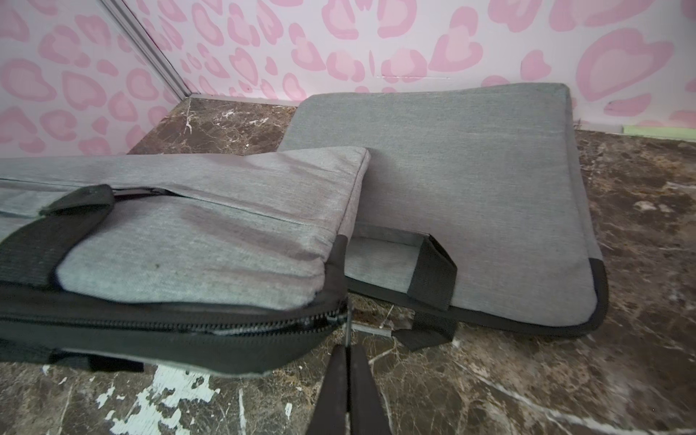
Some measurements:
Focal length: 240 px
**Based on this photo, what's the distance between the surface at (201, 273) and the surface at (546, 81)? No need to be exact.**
About 439 millimetres.

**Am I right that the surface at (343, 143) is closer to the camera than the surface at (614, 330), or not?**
No

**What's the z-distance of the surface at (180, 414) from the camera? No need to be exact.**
Estimated at 255 millimetres.

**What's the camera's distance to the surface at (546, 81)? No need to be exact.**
323 millimetres or so.

